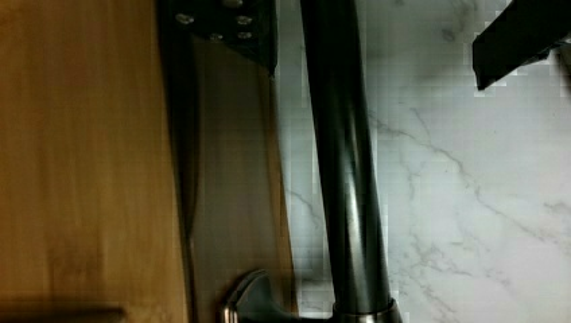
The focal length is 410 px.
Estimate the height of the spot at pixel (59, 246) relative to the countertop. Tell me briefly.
It's 12.8 centimeters up.
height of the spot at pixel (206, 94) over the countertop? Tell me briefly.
It's 9.5 centimeters up.
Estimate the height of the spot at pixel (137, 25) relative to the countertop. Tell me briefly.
It's 12.7 centimeters up.
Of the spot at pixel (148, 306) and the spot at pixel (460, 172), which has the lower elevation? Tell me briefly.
It's the spot at pixel (460, 172).
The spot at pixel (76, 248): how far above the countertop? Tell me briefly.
It's 12.8 centimeters up.
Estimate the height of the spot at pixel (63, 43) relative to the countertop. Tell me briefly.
Its height is 12.7 centimeters.
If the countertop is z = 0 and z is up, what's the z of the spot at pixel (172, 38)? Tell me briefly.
It's 11.7 centimeters up.
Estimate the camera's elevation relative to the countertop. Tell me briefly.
The camera is at 24.1 centimeters.
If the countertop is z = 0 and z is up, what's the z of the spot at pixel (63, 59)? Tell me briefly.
It's 12.7 centimeters up.
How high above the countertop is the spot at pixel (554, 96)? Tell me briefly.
Its height is 0.0 centimeters.
